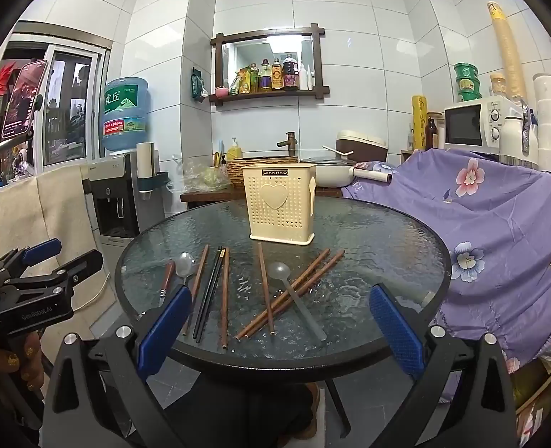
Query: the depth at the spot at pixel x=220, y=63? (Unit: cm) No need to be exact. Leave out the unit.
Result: 119
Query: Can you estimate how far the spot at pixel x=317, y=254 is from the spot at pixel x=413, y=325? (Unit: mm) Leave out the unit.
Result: 338
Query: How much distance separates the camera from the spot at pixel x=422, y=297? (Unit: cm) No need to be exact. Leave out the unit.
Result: 25
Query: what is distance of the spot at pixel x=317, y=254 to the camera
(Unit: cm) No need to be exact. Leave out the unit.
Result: 40
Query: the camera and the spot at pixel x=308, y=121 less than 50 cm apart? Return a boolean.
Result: false
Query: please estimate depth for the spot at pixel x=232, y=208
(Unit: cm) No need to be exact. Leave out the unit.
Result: 75
